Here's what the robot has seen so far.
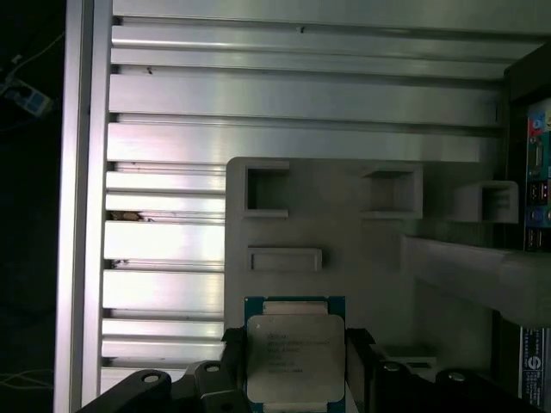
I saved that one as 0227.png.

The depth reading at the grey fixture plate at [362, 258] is 27.2 centimeters.
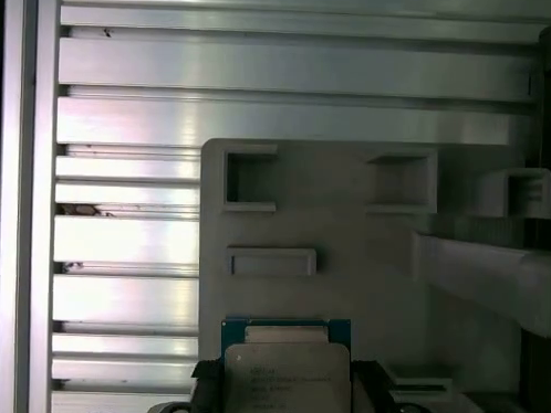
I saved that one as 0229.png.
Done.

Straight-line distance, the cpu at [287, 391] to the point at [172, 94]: 21.5 centimeters.
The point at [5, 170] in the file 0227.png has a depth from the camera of 106.3 centimeters.
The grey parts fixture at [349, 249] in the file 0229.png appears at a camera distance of 29.1 centimeters.
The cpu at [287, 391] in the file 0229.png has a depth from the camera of 14.3 centimeters.
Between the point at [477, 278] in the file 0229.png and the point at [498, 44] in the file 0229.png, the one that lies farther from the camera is the point at [498, 44] in the file 0229.png.
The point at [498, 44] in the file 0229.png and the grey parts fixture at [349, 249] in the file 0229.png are 17.4 centimeters apart.
